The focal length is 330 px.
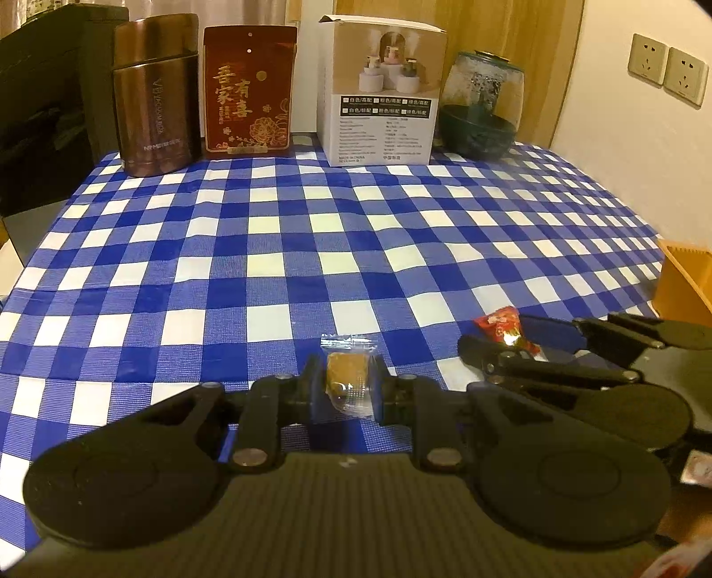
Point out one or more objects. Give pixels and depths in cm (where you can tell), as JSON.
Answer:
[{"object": "clear-wrapped brown candy", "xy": [348, 378]}, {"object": "orange box", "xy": [685, 285]}, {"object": "glass jar", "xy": [483, 111]}, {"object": "white carton", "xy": [382, 93], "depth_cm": 33.2}, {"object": "brown tin", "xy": [156, 96], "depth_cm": 28.1}, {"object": "blue checked tablecloth", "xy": [311, 249], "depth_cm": 25.8}]

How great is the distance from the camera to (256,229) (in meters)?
0.271

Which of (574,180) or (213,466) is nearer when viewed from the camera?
(213,466)

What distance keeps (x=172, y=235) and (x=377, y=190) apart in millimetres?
209

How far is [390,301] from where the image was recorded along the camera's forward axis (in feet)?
0.738

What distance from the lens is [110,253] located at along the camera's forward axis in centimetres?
22.8

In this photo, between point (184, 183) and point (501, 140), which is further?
point (501, 140)

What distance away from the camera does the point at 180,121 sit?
1.048 ft

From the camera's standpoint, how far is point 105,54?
0.386 metres

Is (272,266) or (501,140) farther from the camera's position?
(501,140)

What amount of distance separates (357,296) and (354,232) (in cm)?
7.7

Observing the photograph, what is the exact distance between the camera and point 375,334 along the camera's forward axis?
20.2cm

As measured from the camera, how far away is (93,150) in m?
0.444

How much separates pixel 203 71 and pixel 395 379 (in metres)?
0.372

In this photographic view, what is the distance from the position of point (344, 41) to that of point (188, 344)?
1.055 feet

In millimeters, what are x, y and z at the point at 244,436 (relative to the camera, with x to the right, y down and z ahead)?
(-23, 35, 67)

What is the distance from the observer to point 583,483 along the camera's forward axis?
1.65 inches

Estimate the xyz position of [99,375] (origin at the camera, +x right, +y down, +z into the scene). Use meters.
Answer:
(-0.145, 0.055, 0.150)
